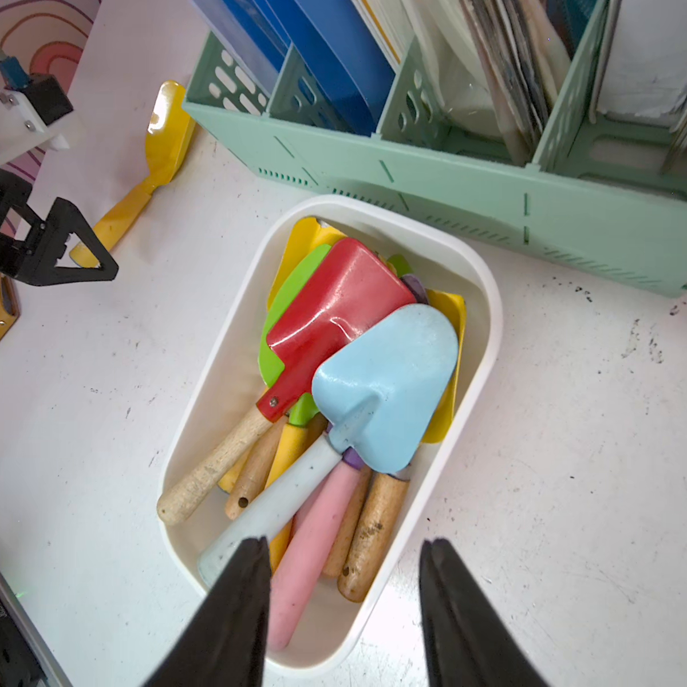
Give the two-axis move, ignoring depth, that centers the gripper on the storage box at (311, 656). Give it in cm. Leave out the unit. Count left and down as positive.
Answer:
2, 16
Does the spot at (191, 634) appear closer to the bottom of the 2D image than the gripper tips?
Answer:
yes
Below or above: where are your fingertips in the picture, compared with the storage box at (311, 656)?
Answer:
above
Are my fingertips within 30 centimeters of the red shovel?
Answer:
yes
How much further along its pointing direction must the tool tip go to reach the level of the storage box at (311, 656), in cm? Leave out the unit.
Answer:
6
